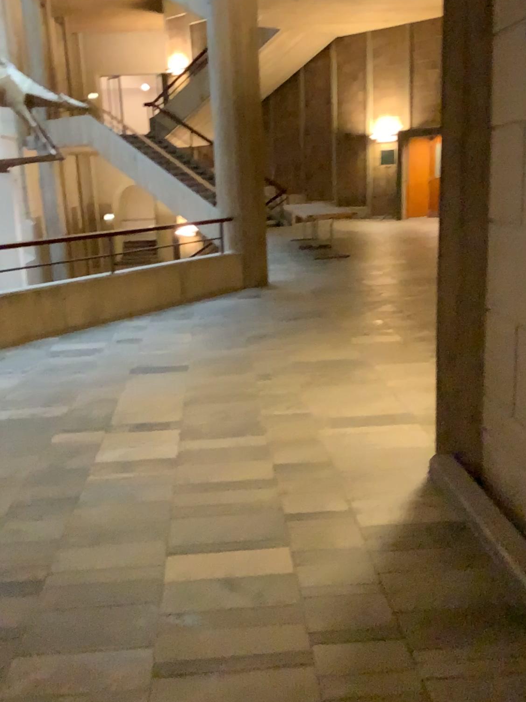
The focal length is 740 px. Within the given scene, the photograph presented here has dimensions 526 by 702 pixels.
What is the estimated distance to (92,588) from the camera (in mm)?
2763

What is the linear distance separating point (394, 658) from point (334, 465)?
1.53 m

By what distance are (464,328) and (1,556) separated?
7.49 feet

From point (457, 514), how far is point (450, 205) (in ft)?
4.58

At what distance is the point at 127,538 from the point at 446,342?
1.75m

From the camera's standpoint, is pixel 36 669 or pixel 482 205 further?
pixel 482 205

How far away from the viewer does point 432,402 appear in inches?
177

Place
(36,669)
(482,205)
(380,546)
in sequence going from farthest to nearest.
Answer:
(482,205) > (380,546) > (36,669)

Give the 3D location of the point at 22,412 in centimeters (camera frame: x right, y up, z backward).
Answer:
(-156, -40, -481)

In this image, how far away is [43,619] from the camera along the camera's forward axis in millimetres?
2580

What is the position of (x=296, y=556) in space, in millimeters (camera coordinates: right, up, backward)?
(131, -808, -2934)

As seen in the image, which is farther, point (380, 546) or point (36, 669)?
point (380, 546)

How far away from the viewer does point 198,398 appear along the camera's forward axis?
495 cm

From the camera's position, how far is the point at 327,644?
7.85 ft

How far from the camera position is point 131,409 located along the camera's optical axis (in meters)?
4.78

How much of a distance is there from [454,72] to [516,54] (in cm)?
44

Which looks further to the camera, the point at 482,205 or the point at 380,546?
the point at 482,205

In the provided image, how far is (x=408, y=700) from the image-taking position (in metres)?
2.13

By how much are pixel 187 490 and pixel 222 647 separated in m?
1.24

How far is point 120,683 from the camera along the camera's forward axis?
2.26 m

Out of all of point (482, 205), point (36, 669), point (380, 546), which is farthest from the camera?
point (482, 205)

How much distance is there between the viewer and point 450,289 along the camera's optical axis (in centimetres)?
356

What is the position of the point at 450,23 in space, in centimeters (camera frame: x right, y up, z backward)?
(81, 142, -322)
